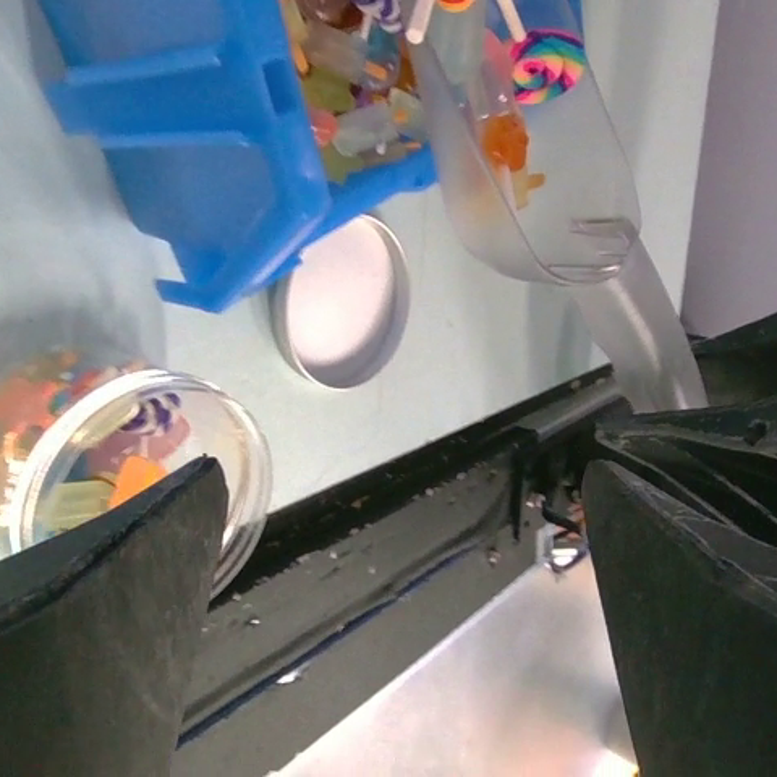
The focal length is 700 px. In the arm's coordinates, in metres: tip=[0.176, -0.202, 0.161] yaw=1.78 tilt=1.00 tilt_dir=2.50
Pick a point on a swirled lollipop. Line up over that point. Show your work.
Swirled lollipop: at (549, 65)
Going straight down, the gripper lands at: (137, 382)
Error right in the picture ≈ 0.082 m
Error up in the picture ≈ 0.091 m
Picture right, in the arm's axes = (cos(yaw), sin(yaw)) = (cos(1.78), sin(1.78)) = (-0.208, 0.978)
Picture up, in the arm's axes = (-sin(yaw), cos(yaw)) = (-0.978, -0.208)
Move = error right × picture right + error up × picture up = 0.082 × (-0.208, 0.978) + 0.091 × (-0.978, -0.208) = (-0.106, 0.061) m
Target = tip + move = (0.176, -0.202) + (-0.106, 0.061) = (0.070, -0.141) m
Distance to move = √((-0.106)² + 0.061²) = 0.122 m
Lined up to begin with (within 0.02 m)? 0.122 ≥ 0.02, so no
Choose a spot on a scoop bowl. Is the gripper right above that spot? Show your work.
Scoop bowl: at (528, 154)
Going straight down, the gripper lands at: (137, 382)
Error right in the picture ≈ 0.084 m
Error up in the picture ≈ 0.067 m
Picture right, in the arm's axes = (cos(yaw), sin(yaw)) = (cos(1.78), sin(1.78)) = (-0.208, 0.978)
Picture up, in the arm's axes = (-sin(yaw), cos(yaw)) = (-0.978, -0.208)
Move = error right × picture right + error up × picture up = 0.084 × (-0.208, 0.978) + 0.067 × (-0.978, -0.208) = (-0.083, 0.068) m
Target = tip + move = (0.176, -0.202) + (-0.083, 0.068) = (0.093, -0.134) m
Distance to move = √((-0.083)² + 0.068²) = 0.107 m
Lined up (within 0.02 m)? 0.107 ≥ 0.02, so no
